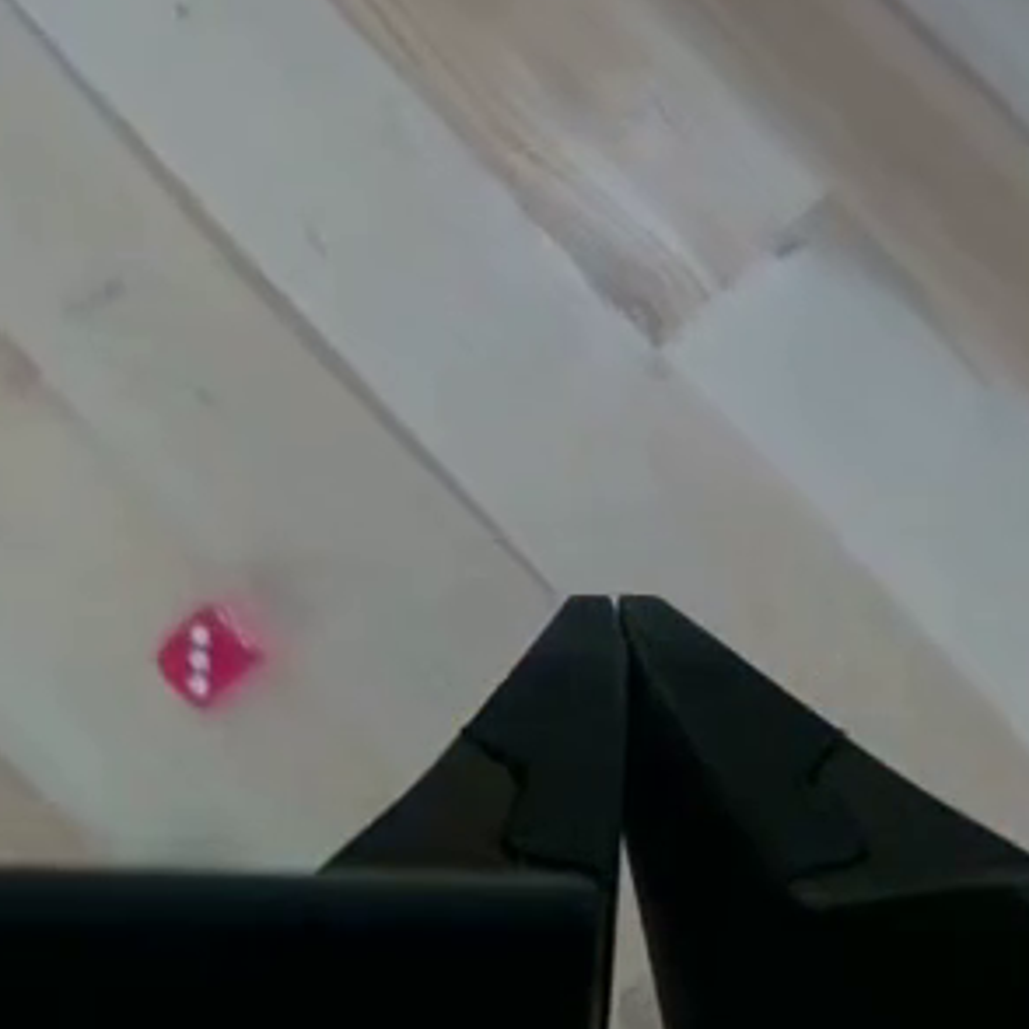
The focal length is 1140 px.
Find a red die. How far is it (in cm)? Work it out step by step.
Position in the image: (208, 656)
Edge pixels: (173, 687), (240, 620)
Apparent span = √((240 - 173)² + (687 - 620)²) = 95 px
True span ≈ 1.6 cm
Depth = focal length · true span / apparent span = 1140 · 1.6 / 95 = 19.2 cm
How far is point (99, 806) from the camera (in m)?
0.207
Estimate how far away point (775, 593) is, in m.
0.206
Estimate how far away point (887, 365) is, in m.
0.208
